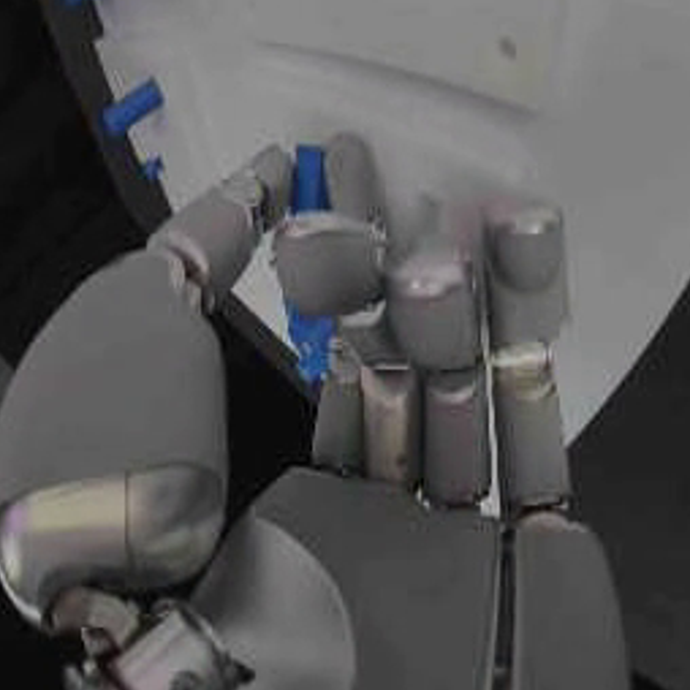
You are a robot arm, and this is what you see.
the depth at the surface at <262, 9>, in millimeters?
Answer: 101 mm
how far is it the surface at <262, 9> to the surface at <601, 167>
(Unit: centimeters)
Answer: 11.2 cm
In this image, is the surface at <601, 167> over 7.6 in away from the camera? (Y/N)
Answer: N
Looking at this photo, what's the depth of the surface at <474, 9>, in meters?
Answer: 0.066 m
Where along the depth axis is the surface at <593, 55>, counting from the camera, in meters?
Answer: 0.062 m
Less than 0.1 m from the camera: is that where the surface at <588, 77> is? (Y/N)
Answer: Y
